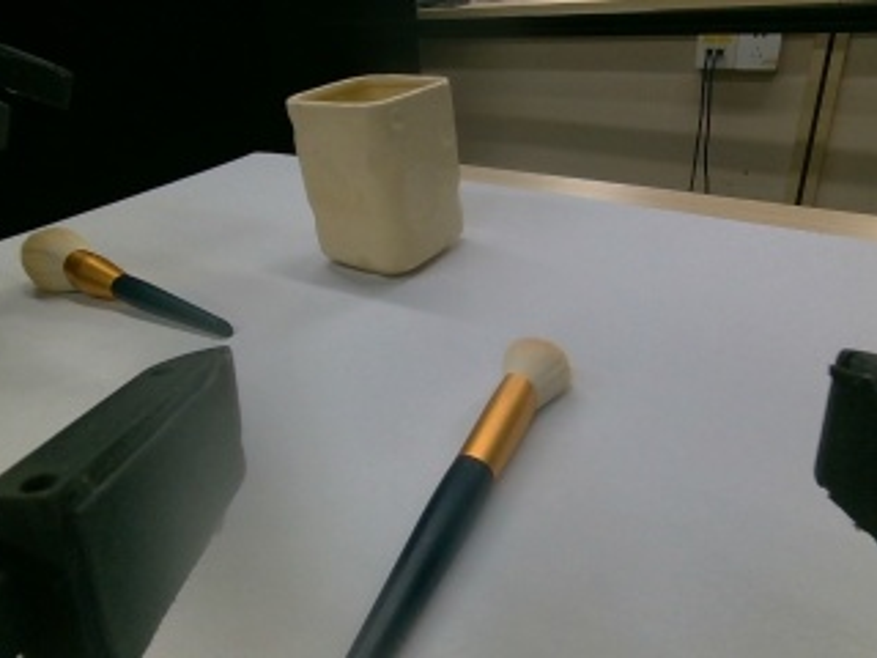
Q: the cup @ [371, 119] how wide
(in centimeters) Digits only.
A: 9.5
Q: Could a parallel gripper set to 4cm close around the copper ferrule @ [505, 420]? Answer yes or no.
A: yes
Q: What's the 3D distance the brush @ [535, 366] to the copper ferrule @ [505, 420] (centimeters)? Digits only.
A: 3.2
